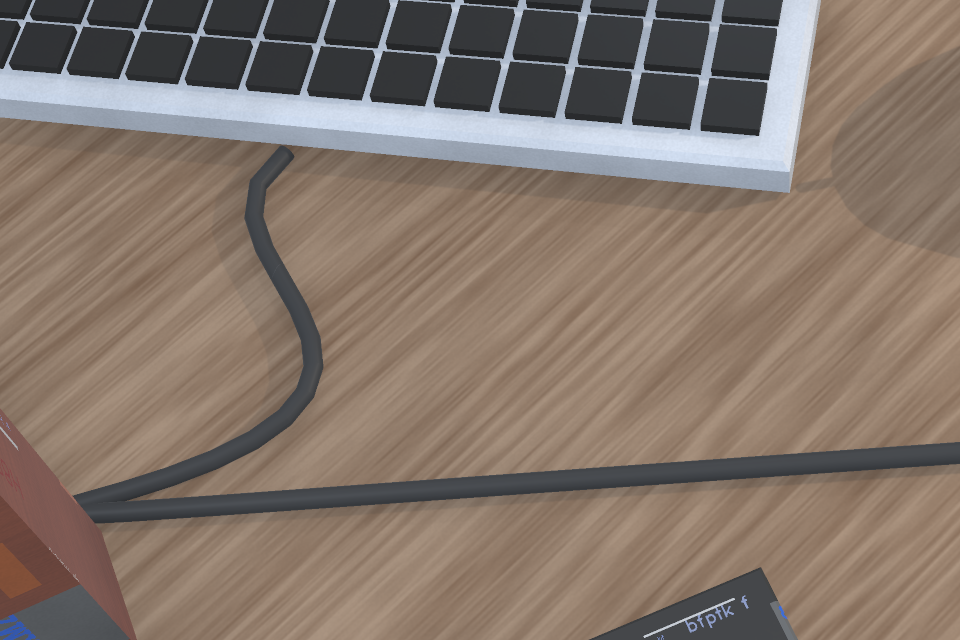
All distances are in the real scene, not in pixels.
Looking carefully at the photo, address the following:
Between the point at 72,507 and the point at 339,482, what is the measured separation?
0.069 meters

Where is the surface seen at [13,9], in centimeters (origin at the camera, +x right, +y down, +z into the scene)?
(-14.3, -9.5, 55.5)

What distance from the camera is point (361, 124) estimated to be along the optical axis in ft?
1.694

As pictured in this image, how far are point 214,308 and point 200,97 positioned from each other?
0.216 feet

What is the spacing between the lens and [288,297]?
50.1 cm

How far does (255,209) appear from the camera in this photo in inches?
20.37

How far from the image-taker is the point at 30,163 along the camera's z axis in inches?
21.47

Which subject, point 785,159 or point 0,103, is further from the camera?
point 0,103

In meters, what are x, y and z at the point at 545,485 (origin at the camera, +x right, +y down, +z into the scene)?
(0.017, 0.042, 0.461)

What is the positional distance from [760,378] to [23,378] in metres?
0.204

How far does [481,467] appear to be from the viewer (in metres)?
0.471

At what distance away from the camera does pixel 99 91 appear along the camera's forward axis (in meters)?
0.537

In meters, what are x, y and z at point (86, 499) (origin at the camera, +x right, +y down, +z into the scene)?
(-0.104, 0.047, 0.478)

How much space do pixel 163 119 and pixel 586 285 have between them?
0.138m

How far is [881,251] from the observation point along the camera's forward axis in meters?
0.486

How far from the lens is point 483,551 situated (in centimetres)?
45.9

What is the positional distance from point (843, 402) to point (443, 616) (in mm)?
116

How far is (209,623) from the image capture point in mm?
461

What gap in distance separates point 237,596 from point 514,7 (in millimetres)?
189

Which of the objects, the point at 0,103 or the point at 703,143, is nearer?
the point at 703,143
